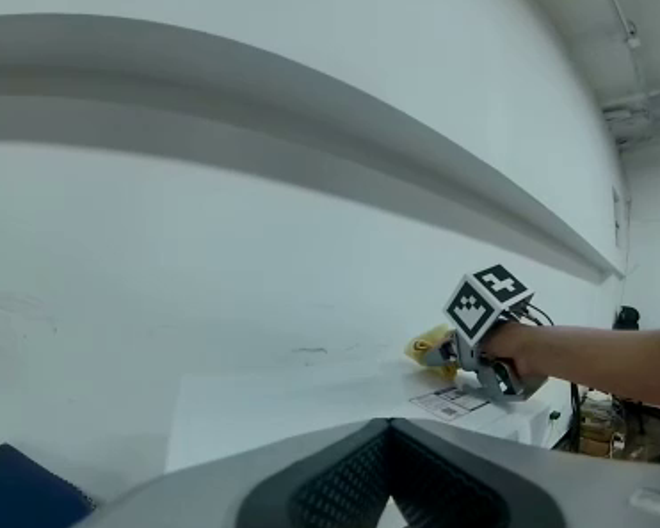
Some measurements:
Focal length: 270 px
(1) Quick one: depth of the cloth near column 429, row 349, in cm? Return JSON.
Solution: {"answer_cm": 37.8}
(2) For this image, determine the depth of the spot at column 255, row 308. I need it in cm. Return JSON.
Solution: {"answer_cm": 52.6}
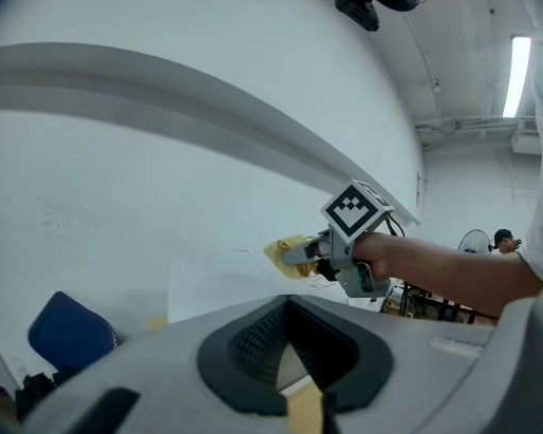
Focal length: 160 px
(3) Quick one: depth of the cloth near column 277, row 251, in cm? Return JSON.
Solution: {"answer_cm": 29.4}
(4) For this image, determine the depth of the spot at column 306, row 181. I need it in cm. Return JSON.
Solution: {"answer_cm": 79.5}
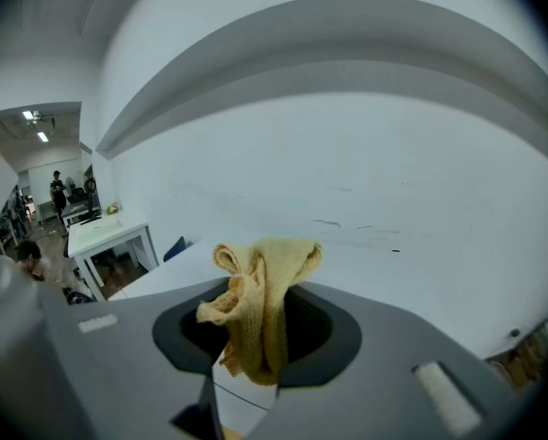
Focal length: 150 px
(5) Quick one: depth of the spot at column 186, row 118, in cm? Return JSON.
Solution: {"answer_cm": 47.4}
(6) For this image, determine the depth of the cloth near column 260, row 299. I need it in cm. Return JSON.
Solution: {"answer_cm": 8.8}
